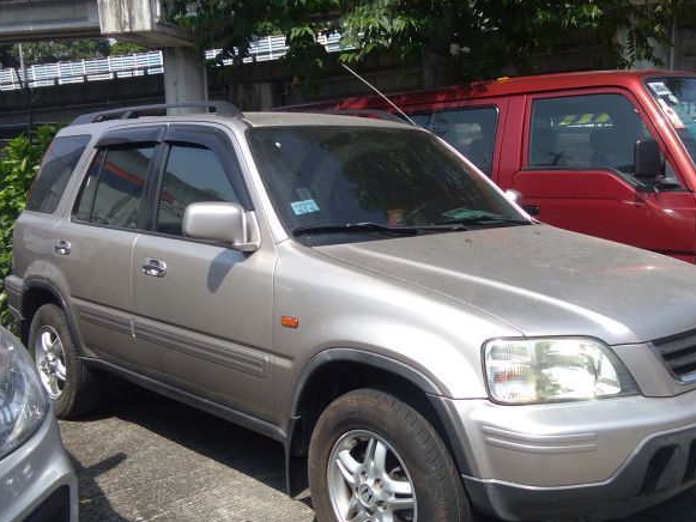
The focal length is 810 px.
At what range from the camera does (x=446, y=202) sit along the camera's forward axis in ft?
13.1

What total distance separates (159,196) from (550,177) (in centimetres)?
279

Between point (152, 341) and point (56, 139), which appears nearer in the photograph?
point (152, 341)

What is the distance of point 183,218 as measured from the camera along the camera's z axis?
3.73m

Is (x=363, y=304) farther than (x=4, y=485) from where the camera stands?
Yes

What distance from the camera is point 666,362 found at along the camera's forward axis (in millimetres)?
2754

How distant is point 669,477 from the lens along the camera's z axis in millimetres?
2633

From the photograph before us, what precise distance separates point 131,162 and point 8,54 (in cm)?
7252

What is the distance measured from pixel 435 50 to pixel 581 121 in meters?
3.54

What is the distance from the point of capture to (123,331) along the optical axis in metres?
4.24

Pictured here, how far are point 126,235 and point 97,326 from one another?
0.56 m

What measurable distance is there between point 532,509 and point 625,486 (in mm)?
310

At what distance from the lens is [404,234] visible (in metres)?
3.60

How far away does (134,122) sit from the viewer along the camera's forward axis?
15.1 ft

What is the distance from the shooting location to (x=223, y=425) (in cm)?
485

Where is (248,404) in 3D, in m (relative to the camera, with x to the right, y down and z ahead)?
(-0.43, 0.62, 3.54)

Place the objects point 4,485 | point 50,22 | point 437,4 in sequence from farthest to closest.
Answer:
point 50,22 → point 437,4 → point 4,485

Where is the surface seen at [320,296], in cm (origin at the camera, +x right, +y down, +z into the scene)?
(-11, 14, 314)

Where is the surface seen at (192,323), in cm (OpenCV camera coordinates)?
(-72, 29, 376)

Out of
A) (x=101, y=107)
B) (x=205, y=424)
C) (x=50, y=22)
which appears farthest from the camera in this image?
(x=101, y=107)

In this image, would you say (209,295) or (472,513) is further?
(209,295)

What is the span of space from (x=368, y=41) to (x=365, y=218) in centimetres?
477

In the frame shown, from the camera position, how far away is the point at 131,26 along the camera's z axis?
18.1 meters
